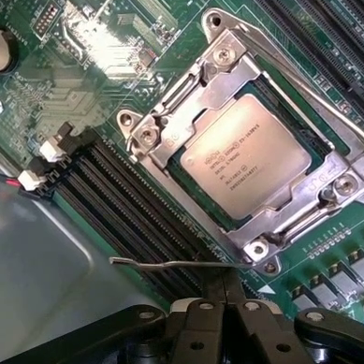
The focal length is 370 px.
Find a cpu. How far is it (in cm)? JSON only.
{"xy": [244, 168], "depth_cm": 15.2}
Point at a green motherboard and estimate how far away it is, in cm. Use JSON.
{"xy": [108, 36], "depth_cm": 15.6}
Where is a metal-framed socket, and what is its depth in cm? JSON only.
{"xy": [333, 187], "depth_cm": 14.8}
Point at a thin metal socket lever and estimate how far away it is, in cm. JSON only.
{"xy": [155, 266], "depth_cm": 18.6}
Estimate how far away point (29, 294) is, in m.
0.153
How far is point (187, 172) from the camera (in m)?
0.164
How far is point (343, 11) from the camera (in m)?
0.129
